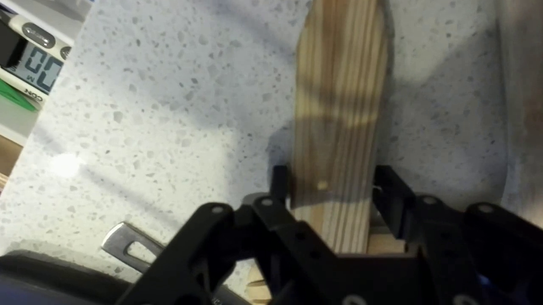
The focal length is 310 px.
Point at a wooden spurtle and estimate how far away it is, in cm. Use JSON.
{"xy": [337, 101], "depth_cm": 15.0}
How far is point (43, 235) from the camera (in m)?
0.17
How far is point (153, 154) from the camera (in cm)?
15.7
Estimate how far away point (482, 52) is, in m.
0.15
